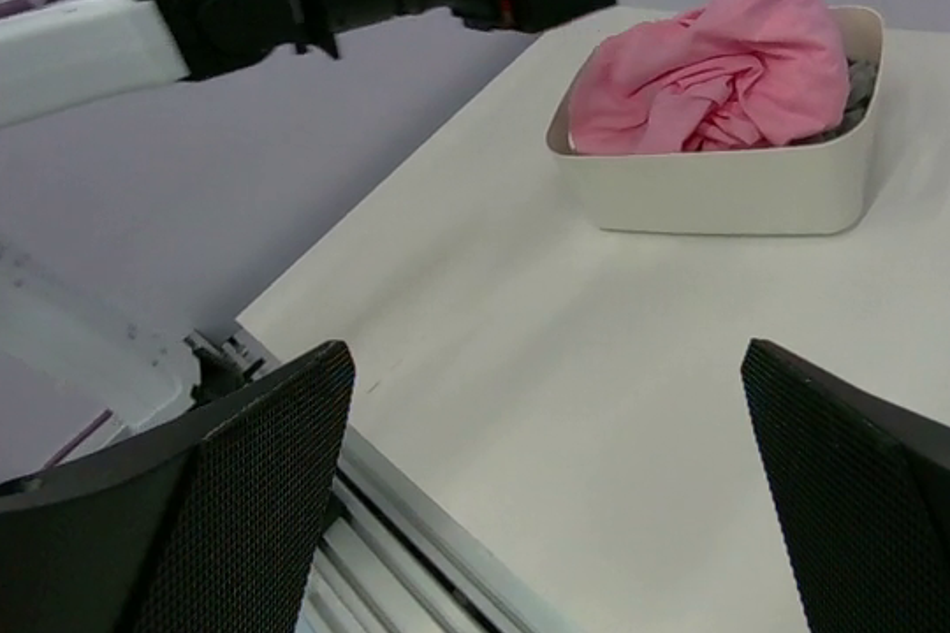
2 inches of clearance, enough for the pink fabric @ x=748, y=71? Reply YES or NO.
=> NO
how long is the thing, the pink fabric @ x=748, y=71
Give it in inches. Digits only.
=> 8.9
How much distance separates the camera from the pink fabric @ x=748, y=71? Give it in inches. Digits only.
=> 22.7
